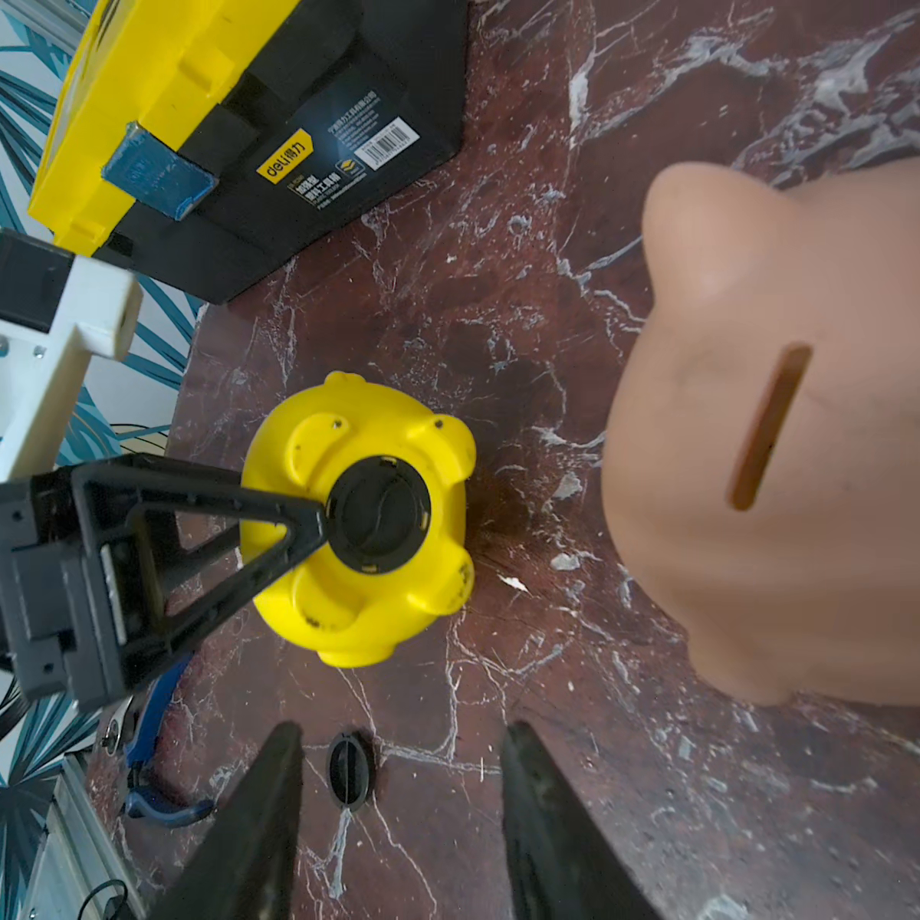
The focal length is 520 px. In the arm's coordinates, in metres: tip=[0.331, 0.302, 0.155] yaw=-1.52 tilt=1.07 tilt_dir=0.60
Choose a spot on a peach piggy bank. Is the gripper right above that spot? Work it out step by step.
Peach piggy bank: at (909, 437)
Where the gripper would land: (664, 717)
Gap right in the image ≈ 0.080 m
Gap up in the image ≈ 0.047 m
Image right, in the arm's axes = (cos(yaw), sin(yaw)) = (cos(-1.52), sin(-1.52)) = (0.051, -0.999)
Image up, in the arm's axes = (-sin(yaw), cos(yaw)) = (0.999, 0.051)
Move = gap right * image right + gap up * image up = 0.080 * (0.051, -0.999) + 0.047 * (0.999, 0.051) = (0.051, -0.078) m
Goal = tip + move = (0.331, 0.302) + (0.051, -0.078) = (0.382, 0.224) m
Distance to move = sqrt(0.051^2 + (-0.078)^2) = 0.093 m
Lined up (within 0.02 m)? 0.093 >= 0.02, so no
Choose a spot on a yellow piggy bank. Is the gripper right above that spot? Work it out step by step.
Yellow piggy bank: at (373, 612)
Where the gripper would land: (664, 717)
Gap right in the image ≈ -0.077 m
Gap up in the image ≈ 0.033 m
Image right, in the arm's axes = (cos(yaw), sin(yaw)) = (cos(-1.52), sin(-1.52)) = (0.051, -0.999)
Image up, in the arm's axes = (-sin(yaw), cos(yaw)) = (0.999, 0.051)
Move = gap right * image right + gap up * image up = -0.077 * (0.051, -0.999) + 0.033 * (0.999, 0.051) = (0.029, 0.079) m
Goal = tip + move = (0.331, 0.302) + (0.029, 0.079) = (0.360, 0.381) m
Distance to move = sqrt(0.029^2 + 0.079^2) = 0.084 m
Lined up (within 0.02 m)? 0.084 >= 0.02, so no
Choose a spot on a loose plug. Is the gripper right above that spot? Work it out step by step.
Loose plug: at (350, 768)
Where the gripper would land: (664, 717)
Gap right in the image ≈ -0.170 m
Gap up in the image ≈ -0.032 m
Image right, in the arm's axes = (cos(yaw), sin(yaw)) = (cos(-1.52), sin(-1.52)) = (0.051, -0.999)
Image up, in the arm's axes = (-sin(yaw), cos(yaw)) = (0.999, 0.051)
Move = gap right * image right + gap up * image up = -0.170 * (0.051, -0.999) + (-0.032) * (0.999, 0.051) = (-0.041, 0.168) m
Goal = tip + move = (0.331, 0.302) + (-0.041, 0.168) = (0.290, 0.470) m
Distance to move = sqrt((-0.041)^2 + 0.168^2) = 0.173 m
Lined up (within 0.02 m)? 0.173 >= 0.02, so no
